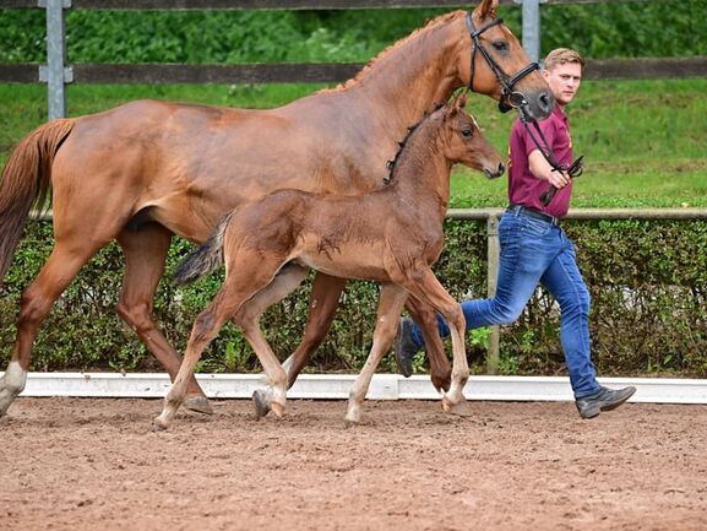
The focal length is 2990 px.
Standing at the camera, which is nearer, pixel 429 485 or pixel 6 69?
pixel 429 485

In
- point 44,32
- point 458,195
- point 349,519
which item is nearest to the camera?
point 349,519

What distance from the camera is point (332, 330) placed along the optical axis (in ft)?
60.3

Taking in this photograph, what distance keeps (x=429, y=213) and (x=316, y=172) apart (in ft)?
2.64

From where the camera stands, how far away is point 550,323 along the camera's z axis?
18.1 metres

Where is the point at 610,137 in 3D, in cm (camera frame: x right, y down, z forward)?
(245, -121, 2847)

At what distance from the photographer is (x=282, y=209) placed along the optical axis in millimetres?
14760

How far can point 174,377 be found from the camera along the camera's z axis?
16.3m

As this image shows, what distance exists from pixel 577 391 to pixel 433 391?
1787 mm

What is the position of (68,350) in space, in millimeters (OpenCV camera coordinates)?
(-1779, 527, 18666)

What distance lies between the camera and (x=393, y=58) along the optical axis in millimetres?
16077

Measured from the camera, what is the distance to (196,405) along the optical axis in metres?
15.9

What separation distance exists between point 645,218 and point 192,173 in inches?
138

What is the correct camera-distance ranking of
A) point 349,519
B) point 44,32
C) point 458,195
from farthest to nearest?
point 44,32
point 458,195
point 349,519

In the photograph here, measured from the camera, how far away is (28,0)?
73.6ft

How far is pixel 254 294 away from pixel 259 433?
859 millimetres

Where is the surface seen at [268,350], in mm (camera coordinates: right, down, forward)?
(-435, 435, 15425)

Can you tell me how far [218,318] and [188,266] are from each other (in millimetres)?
300

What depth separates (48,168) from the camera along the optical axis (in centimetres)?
1604

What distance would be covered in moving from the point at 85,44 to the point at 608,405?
17183mm

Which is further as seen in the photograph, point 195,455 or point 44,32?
point 44,32

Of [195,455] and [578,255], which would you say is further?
[578,255]

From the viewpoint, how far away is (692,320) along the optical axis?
17989mm
